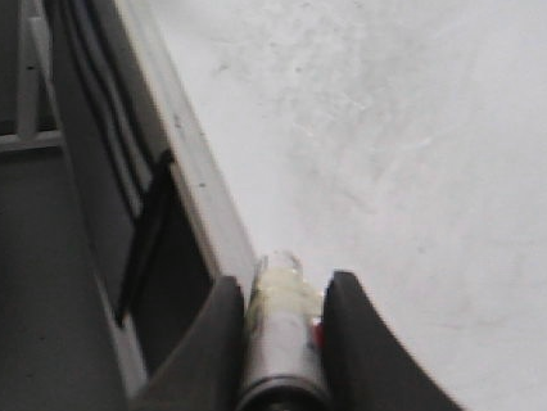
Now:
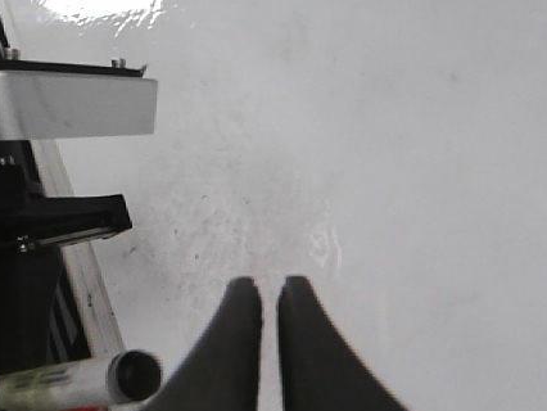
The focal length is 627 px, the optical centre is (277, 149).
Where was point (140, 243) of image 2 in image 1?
[231, 60]
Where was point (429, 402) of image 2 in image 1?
out of view
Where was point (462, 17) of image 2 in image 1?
out of view
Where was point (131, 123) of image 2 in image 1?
moved
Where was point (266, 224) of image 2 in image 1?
[384, 28]
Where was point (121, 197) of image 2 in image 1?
moved
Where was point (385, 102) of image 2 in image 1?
out of view
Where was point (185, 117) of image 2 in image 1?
out of view
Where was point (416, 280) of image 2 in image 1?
out of view
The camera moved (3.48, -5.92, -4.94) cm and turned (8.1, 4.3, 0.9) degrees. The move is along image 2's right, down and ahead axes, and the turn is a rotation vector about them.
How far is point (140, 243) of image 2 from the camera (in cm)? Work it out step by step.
Match in image 1: (231, 60)
Lens distortion: small
With the camera's turn undone = (231, 60) rotated by (-8.1, -4.3, -0.9) degrees = (183, 150)
Disparity in y = 150 - 243 = -93 px
Pixels from centre = 150 - 149 = 1 px
Depth = (focal length × move down - pixels from centre × move ahead) / disparity = (627 × (-5.92) - 1 × (-4.94)) / (-93) = (-3711.84 - (-4.94)) / (-93) = -3706.9 / (-93) = 39.9 cm
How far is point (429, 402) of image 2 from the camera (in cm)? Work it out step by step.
Match in image 1: out of view, so can't triangulate
Depth ≈ 28.4 cm
